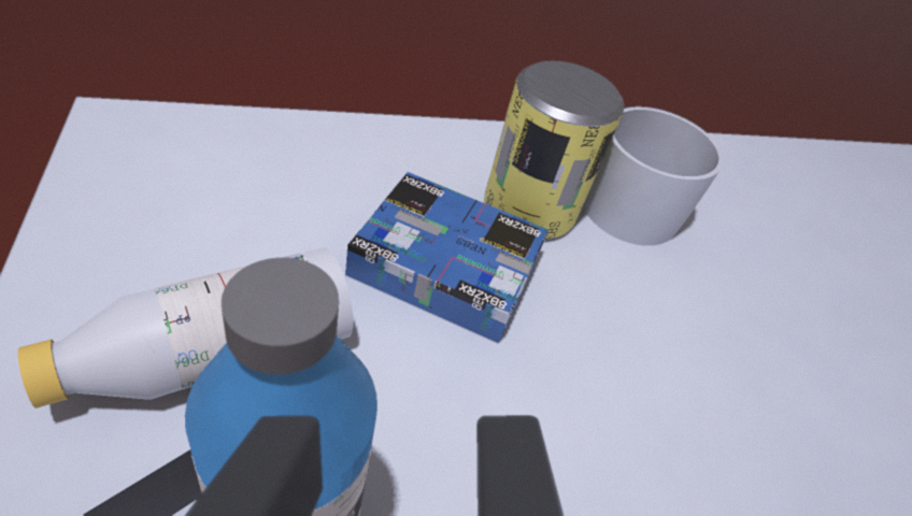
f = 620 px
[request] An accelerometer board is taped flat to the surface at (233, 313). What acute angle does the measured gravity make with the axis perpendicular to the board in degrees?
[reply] 0
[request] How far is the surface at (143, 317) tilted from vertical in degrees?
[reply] 81
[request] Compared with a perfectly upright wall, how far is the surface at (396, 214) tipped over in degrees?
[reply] 90
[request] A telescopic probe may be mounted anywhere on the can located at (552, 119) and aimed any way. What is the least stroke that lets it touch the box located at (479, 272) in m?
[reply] 0.01
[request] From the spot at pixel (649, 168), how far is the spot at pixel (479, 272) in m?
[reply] 0.15
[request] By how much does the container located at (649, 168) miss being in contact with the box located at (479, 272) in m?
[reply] 0.07
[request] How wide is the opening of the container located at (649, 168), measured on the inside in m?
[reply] 0.08
